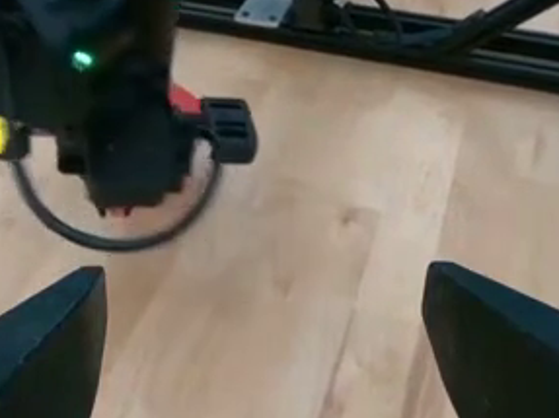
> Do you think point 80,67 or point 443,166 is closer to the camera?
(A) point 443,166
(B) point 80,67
B
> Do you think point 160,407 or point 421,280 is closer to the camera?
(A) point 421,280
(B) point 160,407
B
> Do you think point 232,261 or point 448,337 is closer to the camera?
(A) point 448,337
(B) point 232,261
A
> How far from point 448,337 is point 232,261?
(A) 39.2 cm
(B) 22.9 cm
A
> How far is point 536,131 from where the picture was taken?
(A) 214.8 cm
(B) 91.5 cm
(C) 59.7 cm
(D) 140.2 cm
C
